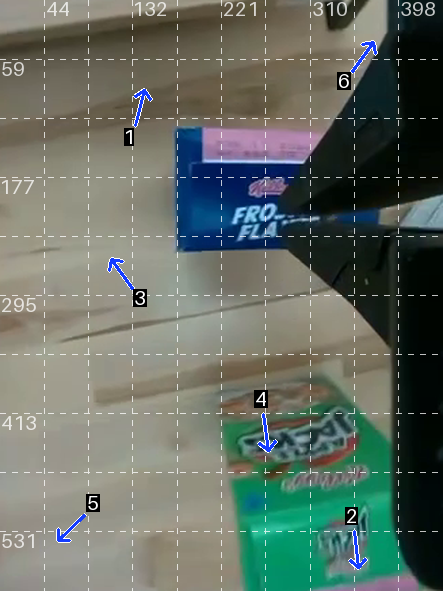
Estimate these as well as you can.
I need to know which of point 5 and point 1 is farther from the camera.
point 5
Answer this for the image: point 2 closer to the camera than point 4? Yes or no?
Yes.
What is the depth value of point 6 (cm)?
25.3
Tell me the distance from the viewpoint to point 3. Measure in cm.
26.4
